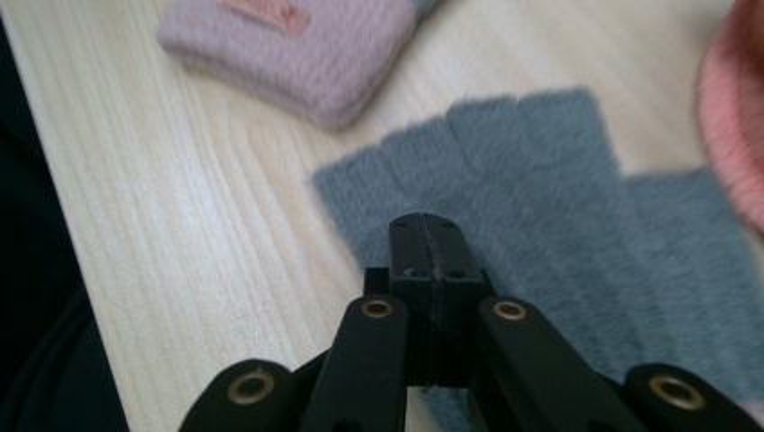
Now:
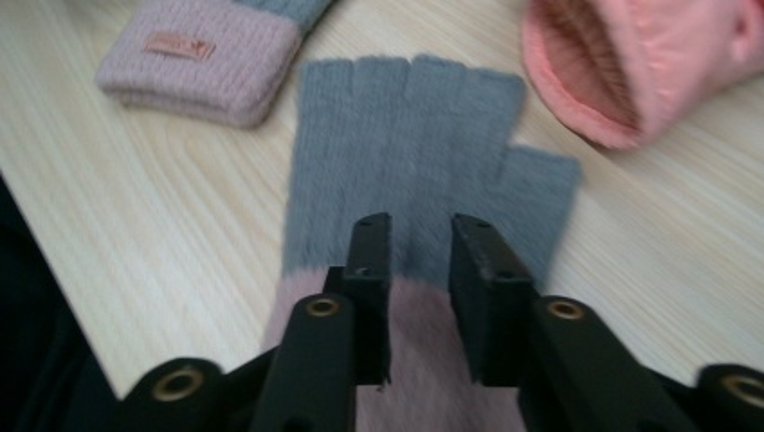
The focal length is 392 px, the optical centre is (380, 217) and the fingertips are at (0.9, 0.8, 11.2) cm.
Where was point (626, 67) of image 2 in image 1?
out of view
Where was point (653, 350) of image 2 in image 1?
out of view
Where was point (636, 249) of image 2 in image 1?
out of view
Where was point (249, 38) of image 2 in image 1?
[354, 15]
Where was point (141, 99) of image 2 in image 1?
[207, 66]
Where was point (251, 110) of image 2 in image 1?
[342, 113]
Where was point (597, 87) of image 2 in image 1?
out of view
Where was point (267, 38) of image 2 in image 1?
[377, 19]
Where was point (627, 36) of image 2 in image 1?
out of view
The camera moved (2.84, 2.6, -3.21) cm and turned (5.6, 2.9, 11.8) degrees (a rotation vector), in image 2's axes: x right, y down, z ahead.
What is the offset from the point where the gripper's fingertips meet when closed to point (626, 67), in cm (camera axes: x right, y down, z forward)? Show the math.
Same point in image 1: out of view, so can't triangulate
Depth ≈ 11.9 cm
Right of the camera = (x - centre x) · depth / focal length = (626 - 380) · 11.9 / 392 = 7.5 cm
Down from the camera = (y - centre y) · depth / focal length = (67 - 217) · 11.9 / 392 = -4.6 cm
From the fingertips = (right, down, depth) - fingertips = (7.5, -4.6, 11.9) - (0.9, 0.8, 11.2) = (6.6, -5.4, 0.7) cm
Between the fingers? no
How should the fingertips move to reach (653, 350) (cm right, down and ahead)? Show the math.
Same point in image 1: out of view, so can't triangulate
Depth ≈ 12.6 cm
Right of the camera = (x - centre x) · depth / focal length = (653 - 380) · 12.6 / 392 = 8.8 cm
Down from the camera = (y - centre y) · depth / focal length = (350 - 217) · 12.6 / 392 = 4.3 cm
From the fingertips = (right, down, depth) - fingertips = (8.8, 4.3, 12.6) - (0.9, 0.8, 11.2) = (7.9, 3.5, 1.4) cm
Between the fingers? no
